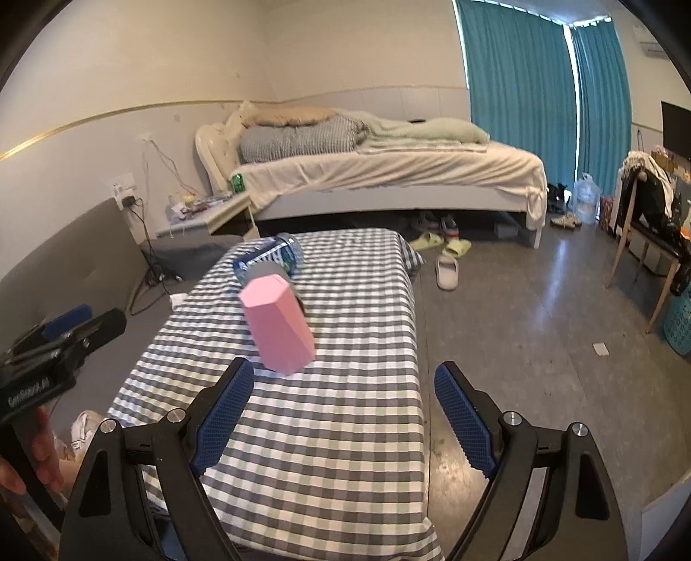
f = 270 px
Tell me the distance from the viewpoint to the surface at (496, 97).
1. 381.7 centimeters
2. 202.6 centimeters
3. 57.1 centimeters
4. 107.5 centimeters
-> 2
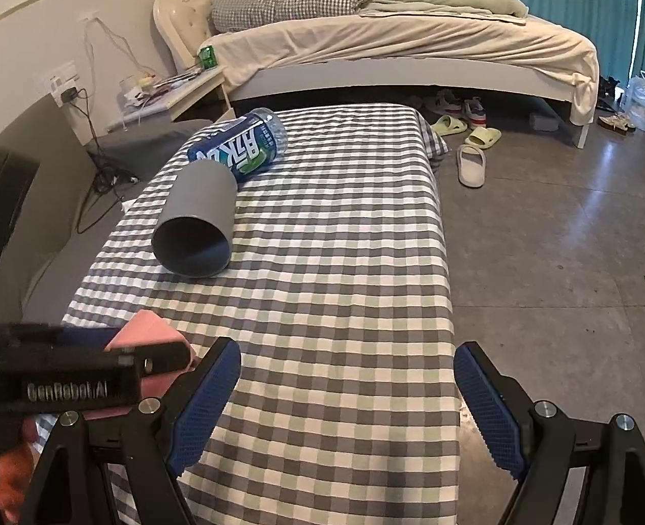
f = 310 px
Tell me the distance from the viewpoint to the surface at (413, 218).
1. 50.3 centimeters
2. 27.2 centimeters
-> 2
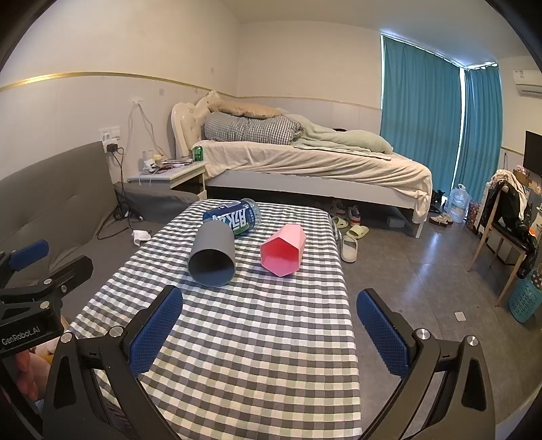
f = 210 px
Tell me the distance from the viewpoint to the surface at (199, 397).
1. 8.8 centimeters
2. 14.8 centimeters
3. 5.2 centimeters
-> 2
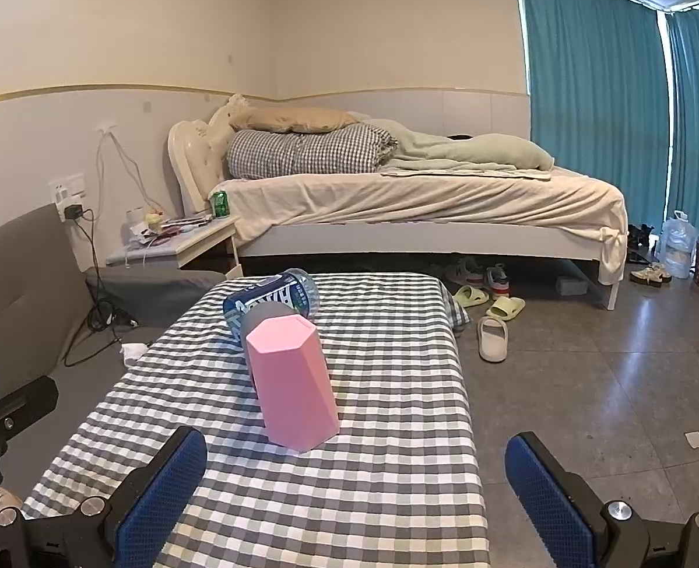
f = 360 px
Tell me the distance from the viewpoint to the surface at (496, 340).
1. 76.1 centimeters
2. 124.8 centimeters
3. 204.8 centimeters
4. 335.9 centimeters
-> 2
